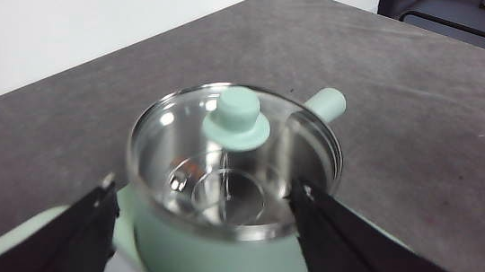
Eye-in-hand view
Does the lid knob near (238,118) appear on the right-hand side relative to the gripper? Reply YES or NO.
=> YES
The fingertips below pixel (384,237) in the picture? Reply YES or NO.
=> NO
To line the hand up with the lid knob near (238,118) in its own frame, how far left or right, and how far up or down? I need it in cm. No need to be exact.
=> right: 2 cm; down: 4 cm
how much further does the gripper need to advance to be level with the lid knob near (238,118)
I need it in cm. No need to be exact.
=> 15 cm
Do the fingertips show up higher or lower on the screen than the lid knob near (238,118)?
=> lower
